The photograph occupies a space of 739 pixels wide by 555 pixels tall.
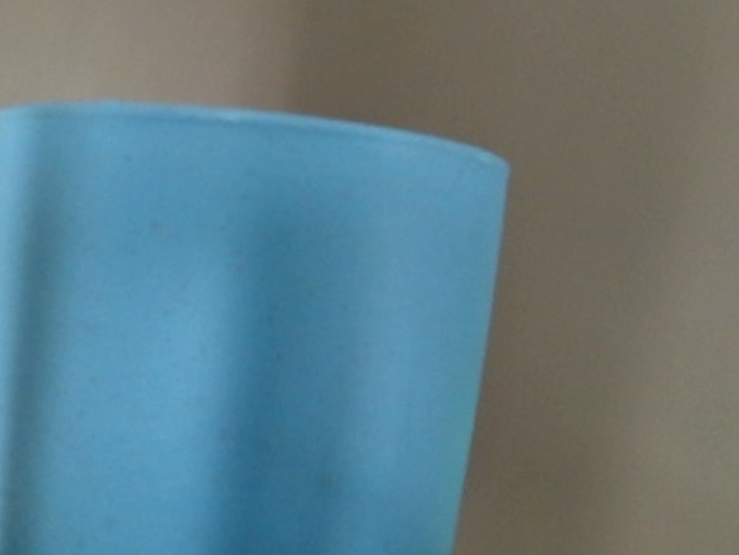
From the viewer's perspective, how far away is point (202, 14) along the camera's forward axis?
45.2 centimetres

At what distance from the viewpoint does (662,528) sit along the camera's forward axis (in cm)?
56.9

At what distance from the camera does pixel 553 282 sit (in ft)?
1.731

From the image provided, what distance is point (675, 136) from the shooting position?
1.765 feet

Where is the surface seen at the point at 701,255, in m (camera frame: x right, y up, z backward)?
(0.229, 0.016, -0.553)

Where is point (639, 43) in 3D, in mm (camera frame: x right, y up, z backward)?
(181, 159, -524)

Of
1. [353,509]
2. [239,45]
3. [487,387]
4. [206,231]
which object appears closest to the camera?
[206,231]

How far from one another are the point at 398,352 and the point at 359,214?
28 mm

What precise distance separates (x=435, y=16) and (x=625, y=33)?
133mm

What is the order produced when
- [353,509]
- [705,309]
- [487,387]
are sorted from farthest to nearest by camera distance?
1. [705,309]
2. [487,387]
3. [353,509]

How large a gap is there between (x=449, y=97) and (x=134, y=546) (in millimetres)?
411

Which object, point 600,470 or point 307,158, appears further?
point 600,470

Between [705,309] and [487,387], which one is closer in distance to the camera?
[487,387]

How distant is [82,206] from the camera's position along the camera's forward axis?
12.2 cm

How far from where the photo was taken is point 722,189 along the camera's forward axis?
1.807 ft

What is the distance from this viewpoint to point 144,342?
4.93 inches

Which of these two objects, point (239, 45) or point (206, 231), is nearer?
point (206, 231)

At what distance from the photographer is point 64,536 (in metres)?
0.132

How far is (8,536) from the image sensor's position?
0.136 metres

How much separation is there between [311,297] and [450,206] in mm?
33

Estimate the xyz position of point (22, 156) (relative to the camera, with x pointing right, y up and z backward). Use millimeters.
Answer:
(-62, 22, -127)

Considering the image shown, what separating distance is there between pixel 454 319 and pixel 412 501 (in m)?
0.036

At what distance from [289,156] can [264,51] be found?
36.5cm
